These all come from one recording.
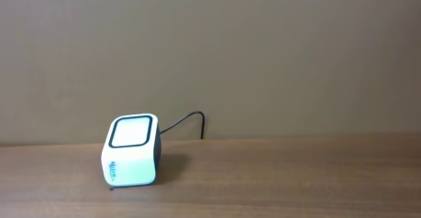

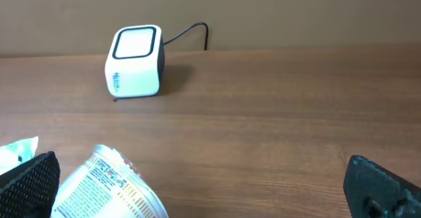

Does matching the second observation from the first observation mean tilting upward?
no
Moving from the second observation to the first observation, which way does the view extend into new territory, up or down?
up
